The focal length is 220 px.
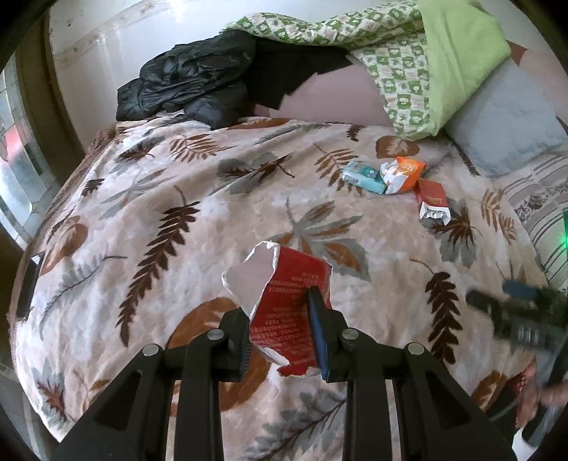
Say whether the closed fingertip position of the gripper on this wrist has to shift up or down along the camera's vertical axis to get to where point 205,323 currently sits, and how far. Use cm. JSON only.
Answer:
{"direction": "down", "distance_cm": 5.6}

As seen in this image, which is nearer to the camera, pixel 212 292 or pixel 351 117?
pixel 212 292

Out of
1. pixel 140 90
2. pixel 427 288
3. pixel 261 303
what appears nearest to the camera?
pixel 261 303

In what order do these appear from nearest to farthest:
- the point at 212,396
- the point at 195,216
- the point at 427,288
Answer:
the point at 212,396 → the point at 427,288 → the point at 195,216

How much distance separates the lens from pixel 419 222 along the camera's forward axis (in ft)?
0.947

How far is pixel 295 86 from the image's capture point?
490mm

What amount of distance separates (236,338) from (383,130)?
24.46 inches

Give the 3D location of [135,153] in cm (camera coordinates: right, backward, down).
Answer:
(-38.4, -44.2, -21.4)

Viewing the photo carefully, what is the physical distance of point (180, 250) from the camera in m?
0.259

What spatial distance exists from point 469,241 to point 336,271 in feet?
0.786

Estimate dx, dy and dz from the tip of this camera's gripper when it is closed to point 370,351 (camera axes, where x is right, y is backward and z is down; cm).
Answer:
(3.0, 6.8, 0.4)

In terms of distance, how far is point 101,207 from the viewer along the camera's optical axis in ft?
1.045

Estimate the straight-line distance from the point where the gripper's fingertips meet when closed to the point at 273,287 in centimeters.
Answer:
3.8

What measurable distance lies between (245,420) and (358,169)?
0.376 metres

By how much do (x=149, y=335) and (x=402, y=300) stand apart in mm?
279

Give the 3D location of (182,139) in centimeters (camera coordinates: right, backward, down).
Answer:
(-24.6, -45.5, -23.7)

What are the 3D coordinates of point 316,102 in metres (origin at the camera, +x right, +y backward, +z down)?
(0.090, -0.512, -0.365)

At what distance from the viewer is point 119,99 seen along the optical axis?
511 mm

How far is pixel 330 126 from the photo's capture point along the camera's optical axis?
511mm

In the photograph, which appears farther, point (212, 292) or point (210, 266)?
point (210, 266)

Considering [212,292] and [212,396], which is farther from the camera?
[212,292]

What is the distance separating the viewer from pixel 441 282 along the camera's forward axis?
218 millimetres

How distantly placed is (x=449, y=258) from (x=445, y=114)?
36.8cm

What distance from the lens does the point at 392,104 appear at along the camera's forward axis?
453 mm

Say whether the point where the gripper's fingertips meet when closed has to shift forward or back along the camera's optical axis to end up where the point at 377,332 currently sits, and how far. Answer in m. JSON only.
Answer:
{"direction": "forward", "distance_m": 0.056}

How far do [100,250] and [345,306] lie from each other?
1.132 feet

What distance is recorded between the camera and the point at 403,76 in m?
0.395
